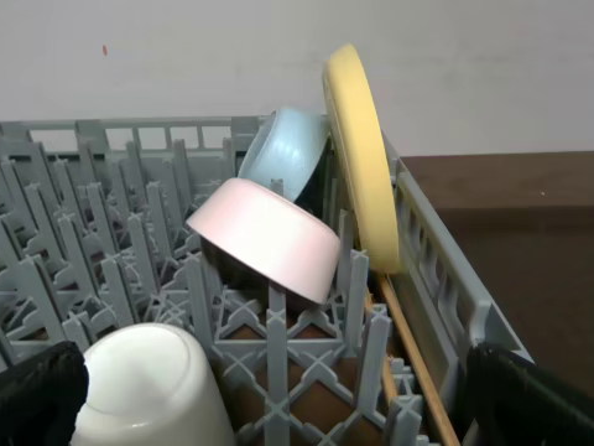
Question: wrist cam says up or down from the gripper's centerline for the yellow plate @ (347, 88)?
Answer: up

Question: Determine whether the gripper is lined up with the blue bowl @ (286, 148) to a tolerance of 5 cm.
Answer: yes

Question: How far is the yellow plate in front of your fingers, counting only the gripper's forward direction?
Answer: 20.1 cm

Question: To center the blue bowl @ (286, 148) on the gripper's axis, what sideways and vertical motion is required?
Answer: right by 1.1 cm / down by 3.0 cm

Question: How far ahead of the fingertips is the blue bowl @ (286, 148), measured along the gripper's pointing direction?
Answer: 29.9 cm

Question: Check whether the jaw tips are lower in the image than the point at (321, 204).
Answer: yes

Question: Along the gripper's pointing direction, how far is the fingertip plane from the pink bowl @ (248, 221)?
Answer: 16.0 cm

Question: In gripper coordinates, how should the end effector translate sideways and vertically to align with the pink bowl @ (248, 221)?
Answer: left by 1.6 cm / down by 3.9 cm

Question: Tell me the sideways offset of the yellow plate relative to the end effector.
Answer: right by 4.7 cm

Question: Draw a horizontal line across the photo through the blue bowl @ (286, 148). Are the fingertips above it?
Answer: no

